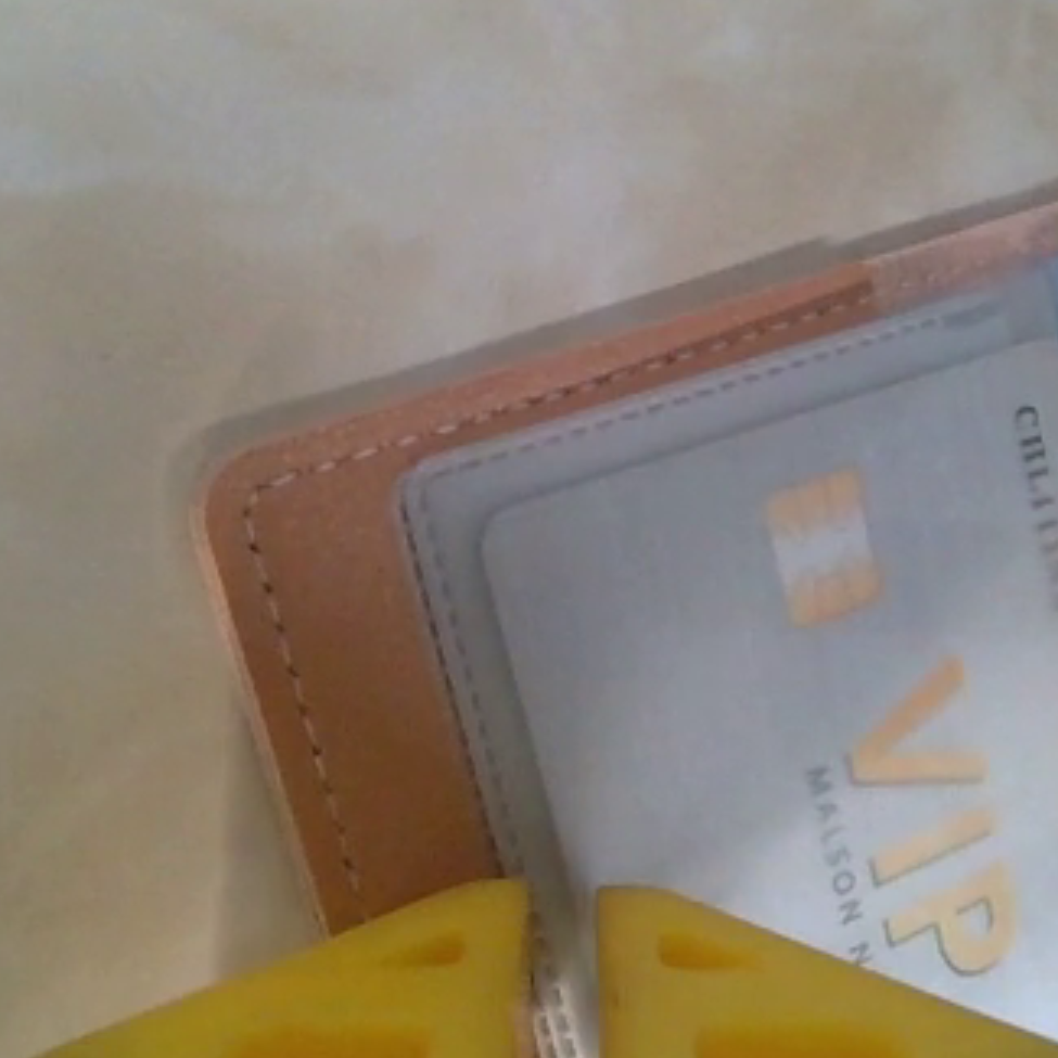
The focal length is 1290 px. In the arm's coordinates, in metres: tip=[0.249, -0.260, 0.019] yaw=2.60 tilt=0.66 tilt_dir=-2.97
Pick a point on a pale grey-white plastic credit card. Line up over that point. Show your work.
Pale grey-white plastic credit card: at (835, 734)
Spot straight below the gripper: (520, 921)
Gap right in the image ≈ 0.025 m
Gap up in the image ≈ 0.014 m
Image right, in the arm's axes = (cos(yaw), sin(yaw)) = (cos(2.60), sin(2.60)) = (-0.857, 0.516)
Image up, in the arm's axes = (-sin(yaw), cos(yaw)) = (-0.516, -0.857)
Move = gap right × image right + gap up × image up = 0.025 × (-0.857, 0.516) + 0.014 × (-0.516, -0.857) = (-0.029, 0.001) m
Target = tip + move = (0.249, -0.260) + (-0.029, 0.001) = (0.220, -0.259) m
Distance to move = √((-0.029)² + 0.001²) = 0.029 m
Lined up to begin with (within 0.02 m)? 0.029 ≥ 0.02, so no
